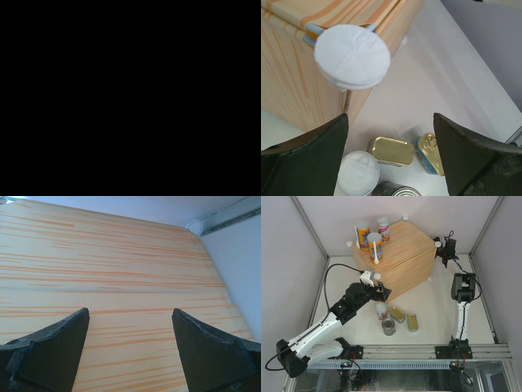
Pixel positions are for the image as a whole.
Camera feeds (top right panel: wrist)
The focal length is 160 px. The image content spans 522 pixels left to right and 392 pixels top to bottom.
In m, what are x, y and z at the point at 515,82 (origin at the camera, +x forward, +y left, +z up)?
(0.654, -0.512, 0.067)

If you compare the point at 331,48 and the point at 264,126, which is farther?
the point at 264,126

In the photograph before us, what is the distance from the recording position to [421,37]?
59.8cm

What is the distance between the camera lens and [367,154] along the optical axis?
25.8 centimetres

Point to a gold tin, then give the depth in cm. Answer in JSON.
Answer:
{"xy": [391, 151], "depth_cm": 34.2}

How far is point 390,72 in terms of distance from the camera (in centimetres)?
48.5

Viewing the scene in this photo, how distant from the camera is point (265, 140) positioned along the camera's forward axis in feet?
1.030

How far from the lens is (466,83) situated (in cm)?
58.2

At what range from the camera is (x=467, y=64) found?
24.76 inches

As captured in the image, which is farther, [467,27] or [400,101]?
[467,27]

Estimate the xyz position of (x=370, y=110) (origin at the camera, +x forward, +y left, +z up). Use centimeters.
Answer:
(41.4, 5.7, -3.3)

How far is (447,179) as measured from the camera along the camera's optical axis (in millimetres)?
112

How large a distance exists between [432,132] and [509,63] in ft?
1.573

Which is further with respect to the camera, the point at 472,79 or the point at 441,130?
the point at 472,79

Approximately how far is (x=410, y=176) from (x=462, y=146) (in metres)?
0.338

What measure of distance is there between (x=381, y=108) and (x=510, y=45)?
23.06 inches

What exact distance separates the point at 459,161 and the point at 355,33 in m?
0.095

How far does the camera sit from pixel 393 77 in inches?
18.90
